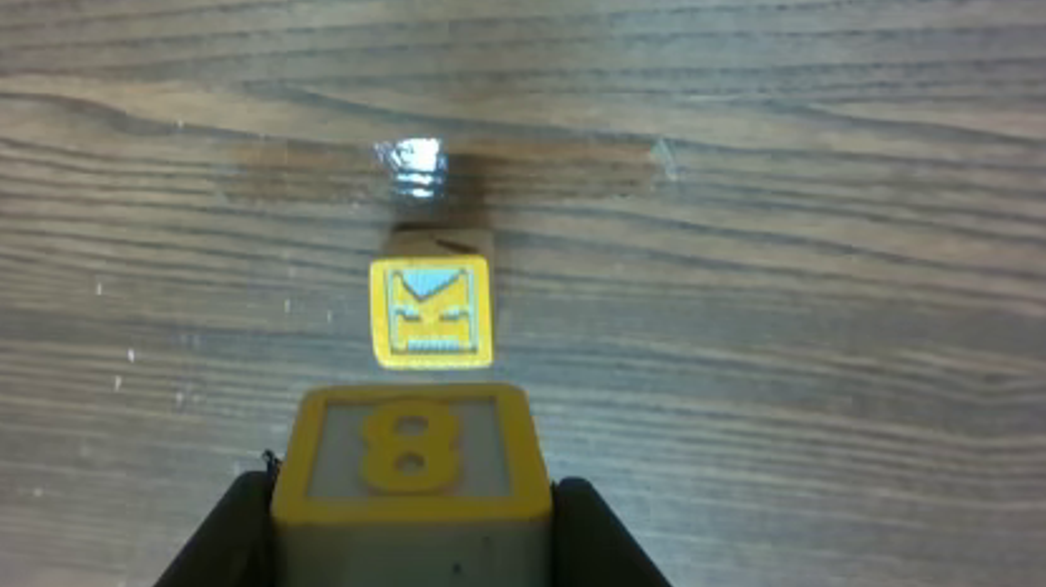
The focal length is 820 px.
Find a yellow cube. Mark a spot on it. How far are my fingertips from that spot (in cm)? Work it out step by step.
Where the fingertips would meet: pixel (439, 521), depth ≈ 9.5 cm
Yellow cube: pixel (412, 487), depth ≈ 8.3 cm
Forward = object depth - fingertip depth = 8.3 - 9.5 = -1.2 cm
Right of the fingertips ≈ -0.3 cm
Down from the fingertips ≈ -0.8 cm
Straight-line distance = √(forward² + right² + down²) = √((-1.2)² + (-0.3)² + (-0.8)²) = 1.5 cm
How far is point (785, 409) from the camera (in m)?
0.236
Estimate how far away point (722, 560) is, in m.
0.248
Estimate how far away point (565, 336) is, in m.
0.238
